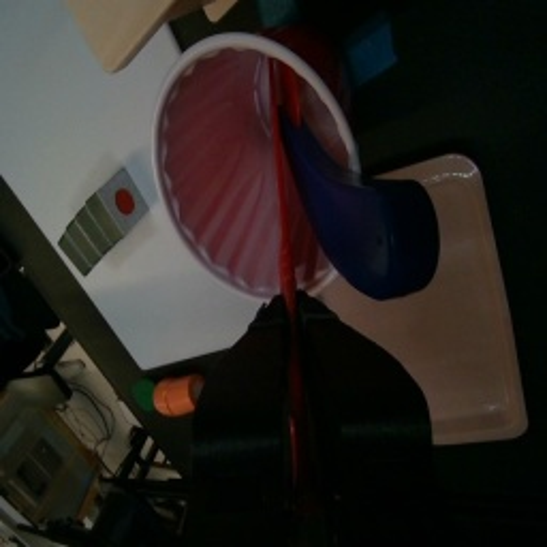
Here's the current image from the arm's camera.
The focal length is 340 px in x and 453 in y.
Operator: Depth to pixel (120,415), please.
Robot: ~154.6 cm
Operator: What is the distance between the camera and pixel (73,315)?
Robot: ~45.4 cm
Operator: What depth would a depth sensor at the camera report for pixel (118,152)?
Robot: ~28.9 cm
Operator: Please determine how far apart pixel (186,212) and pixel (73,315) are.
Robot: ~35.7 cm
